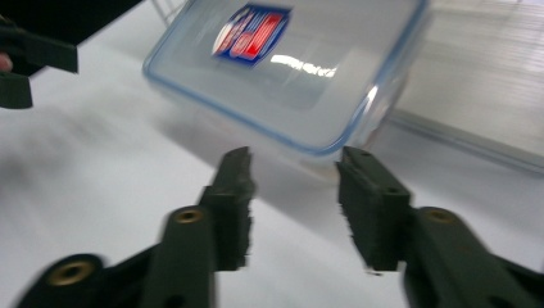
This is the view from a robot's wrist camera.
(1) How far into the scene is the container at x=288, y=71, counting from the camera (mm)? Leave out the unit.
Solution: 176
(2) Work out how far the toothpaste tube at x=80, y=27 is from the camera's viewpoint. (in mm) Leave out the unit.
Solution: No toothpaste tube visible.
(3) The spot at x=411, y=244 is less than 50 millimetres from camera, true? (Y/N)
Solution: N.
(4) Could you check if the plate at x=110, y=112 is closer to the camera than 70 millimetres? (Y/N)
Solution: Not in the image.
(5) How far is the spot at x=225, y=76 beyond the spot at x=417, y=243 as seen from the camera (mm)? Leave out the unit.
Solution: 124
